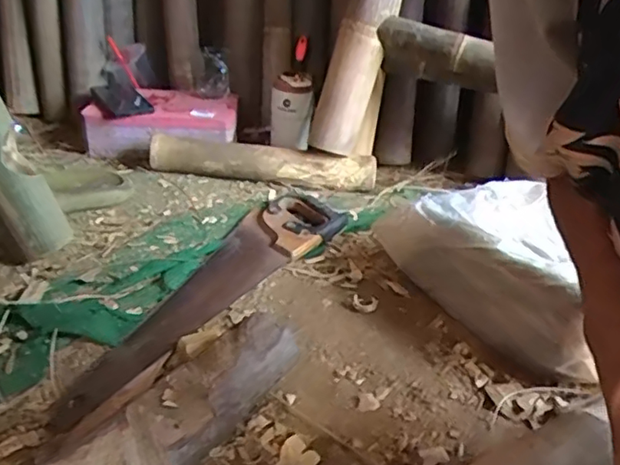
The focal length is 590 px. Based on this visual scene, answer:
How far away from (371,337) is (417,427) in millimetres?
137

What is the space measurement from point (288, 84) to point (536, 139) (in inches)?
30.04

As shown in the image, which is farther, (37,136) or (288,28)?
(288,28)

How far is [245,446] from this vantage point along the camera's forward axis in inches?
20.01

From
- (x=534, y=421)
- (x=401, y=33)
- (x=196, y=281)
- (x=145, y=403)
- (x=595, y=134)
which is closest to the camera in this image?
(x=595, y=134)

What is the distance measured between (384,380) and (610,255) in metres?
0.32

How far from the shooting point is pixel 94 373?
0.56m

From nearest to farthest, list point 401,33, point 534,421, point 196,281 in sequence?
1. point 534,421
2. point 196,281
3. point 401,33

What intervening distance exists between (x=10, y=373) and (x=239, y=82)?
784 millimetres

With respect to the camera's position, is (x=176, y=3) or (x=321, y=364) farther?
(x=176, y=3)

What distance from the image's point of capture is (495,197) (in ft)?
2.50

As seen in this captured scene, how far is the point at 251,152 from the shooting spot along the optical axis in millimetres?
976

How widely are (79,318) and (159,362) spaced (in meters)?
0.10

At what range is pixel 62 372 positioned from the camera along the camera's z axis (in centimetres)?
56.2

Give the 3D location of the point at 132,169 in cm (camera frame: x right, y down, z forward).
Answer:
(-30.6, -10.9, 100.8)

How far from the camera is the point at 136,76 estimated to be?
4.107ft

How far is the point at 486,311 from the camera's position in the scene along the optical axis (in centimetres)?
67.7

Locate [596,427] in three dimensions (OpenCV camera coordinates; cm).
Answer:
(23.1, 15.7, 47.3)

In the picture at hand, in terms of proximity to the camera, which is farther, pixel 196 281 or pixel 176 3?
pixel 176 3

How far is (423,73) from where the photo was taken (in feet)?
3.37

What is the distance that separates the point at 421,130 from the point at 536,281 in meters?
0.60

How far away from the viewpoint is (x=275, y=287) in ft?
2.42

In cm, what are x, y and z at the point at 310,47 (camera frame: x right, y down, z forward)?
(0.1, -39.9, 126.6)
